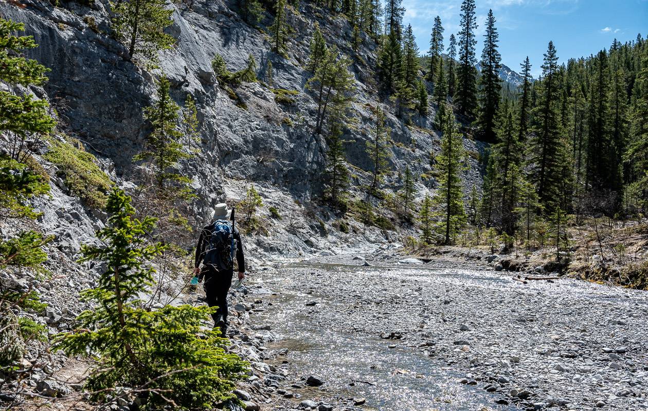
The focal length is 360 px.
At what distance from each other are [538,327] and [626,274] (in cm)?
1003

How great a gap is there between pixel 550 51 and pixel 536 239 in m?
30.6

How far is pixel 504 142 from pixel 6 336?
51156 mm

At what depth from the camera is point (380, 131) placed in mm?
54719

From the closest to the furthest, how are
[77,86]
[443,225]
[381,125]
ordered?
1. [77,86]
2. [443,225]
3. [381,125]

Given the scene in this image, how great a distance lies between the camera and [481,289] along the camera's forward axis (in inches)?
630

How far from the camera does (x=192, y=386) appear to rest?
3865 mm

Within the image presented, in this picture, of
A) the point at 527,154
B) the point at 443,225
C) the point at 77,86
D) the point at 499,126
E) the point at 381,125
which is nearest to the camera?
the point at 77,86

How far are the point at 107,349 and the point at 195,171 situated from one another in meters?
20.9

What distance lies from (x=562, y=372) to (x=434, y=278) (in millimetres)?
13444

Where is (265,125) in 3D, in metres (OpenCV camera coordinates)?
(-6.92, -9.43, 42.59)

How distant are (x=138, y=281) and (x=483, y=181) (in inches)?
2801

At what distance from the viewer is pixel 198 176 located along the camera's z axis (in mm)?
23484

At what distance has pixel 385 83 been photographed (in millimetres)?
77438

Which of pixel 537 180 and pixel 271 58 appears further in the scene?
pixel 271 58

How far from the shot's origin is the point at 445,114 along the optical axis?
76375mm

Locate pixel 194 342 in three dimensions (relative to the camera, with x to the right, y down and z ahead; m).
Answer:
(-1.38, 1.46, 3.85)

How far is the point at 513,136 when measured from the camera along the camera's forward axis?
4625 centimetres

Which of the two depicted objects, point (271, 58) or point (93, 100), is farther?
point (271, 58)

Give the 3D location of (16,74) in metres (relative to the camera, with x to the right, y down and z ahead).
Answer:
(-3.68, -1.56, 4.34)

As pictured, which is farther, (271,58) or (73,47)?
(271,58)

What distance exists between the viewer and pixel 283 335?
31.4ft

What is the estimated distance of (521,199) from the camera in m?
37.5
